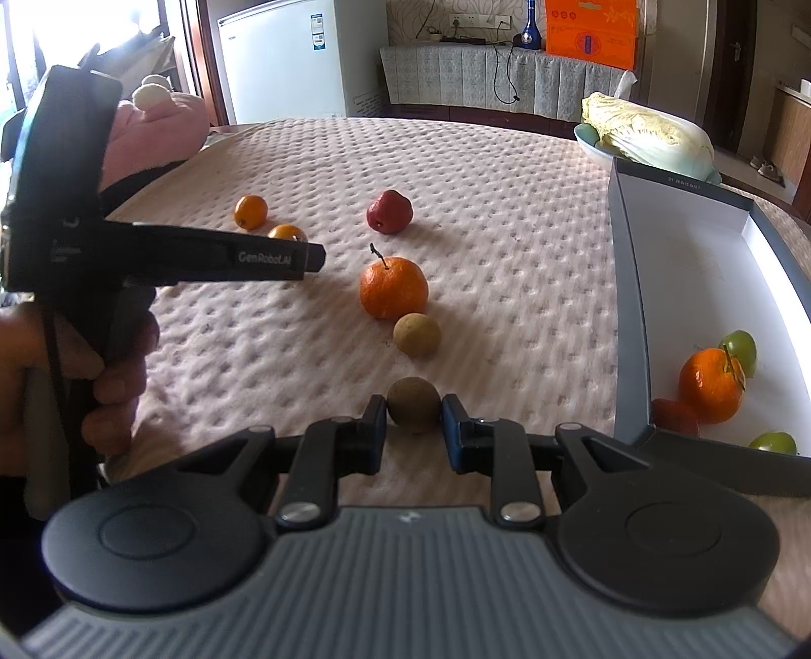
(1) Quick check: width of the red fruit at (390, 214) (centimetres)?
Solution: 3.4 cm.
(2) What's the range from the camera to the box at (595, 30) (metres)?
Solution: 1.100 m.
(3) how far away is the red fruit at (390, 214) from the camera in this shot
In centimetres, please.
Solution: 27.9 cm.
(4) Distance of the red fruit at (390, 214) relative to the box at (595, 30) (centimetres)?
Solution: 158.3 cm.
